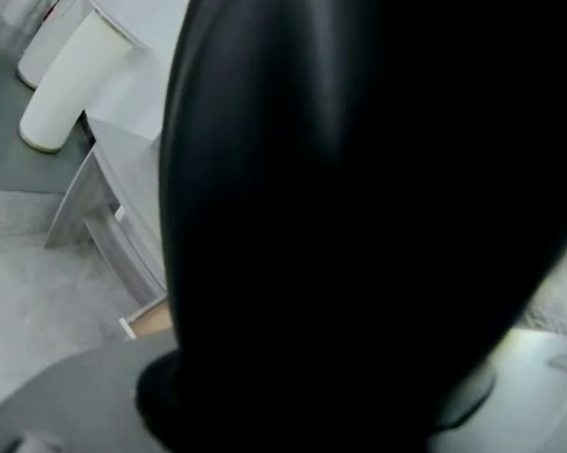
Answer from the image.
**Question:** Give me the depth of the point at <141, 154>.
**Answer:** 951 mm.

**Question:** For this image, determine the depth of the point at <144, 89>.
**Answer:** 1135 mm.

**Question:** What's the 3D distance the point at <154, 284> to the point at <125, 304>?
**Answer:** 175 mm.

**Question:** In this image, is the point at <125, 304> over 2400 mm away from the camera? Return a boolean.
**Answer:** False

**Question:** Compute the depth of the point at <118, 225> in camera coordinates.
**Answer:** 1062 mm.

